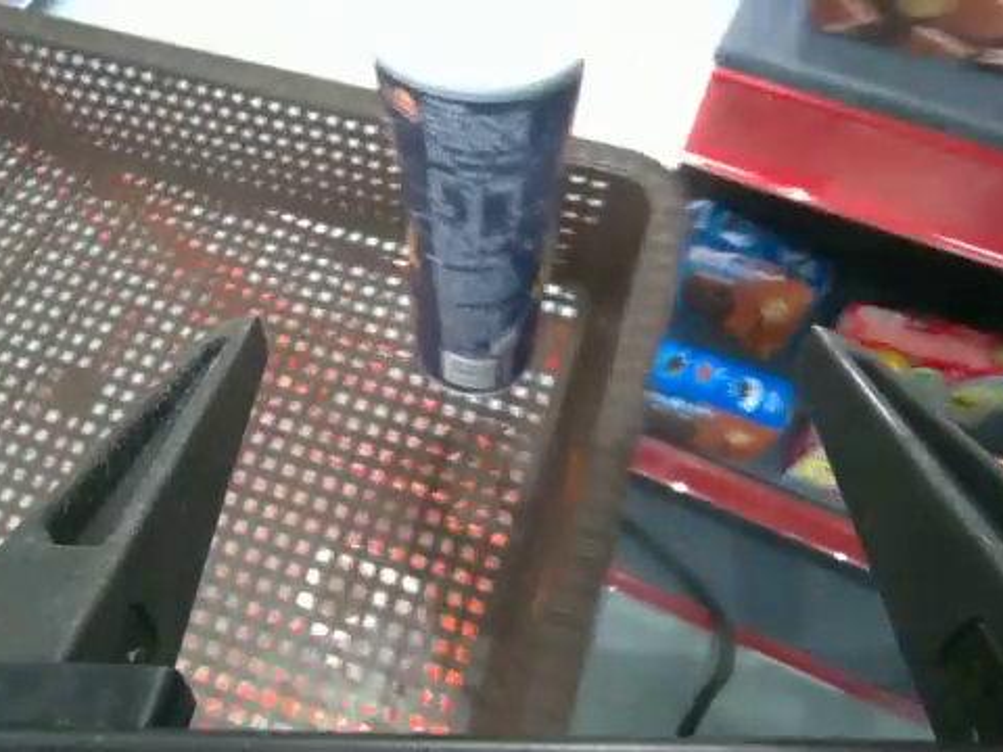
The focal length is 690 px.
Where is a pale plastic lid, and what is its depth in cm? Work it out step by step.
Position in the image: (479, 49)
Endpoints: (377, 49), (579, 49)
Span in the image = 579 - 377 = 202 px
True span: about 5.3 cm
Depth = focal length * true span / span in the image = 690 * 5.3 / 202 = 18.1 cm
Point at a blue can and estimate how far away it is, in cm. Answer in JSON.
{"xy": [479, 134], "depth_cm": 18.6}
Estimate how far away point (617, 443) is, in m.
0.27
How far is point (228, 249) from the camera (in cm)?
39.4
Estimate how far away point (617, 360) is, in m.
0.29
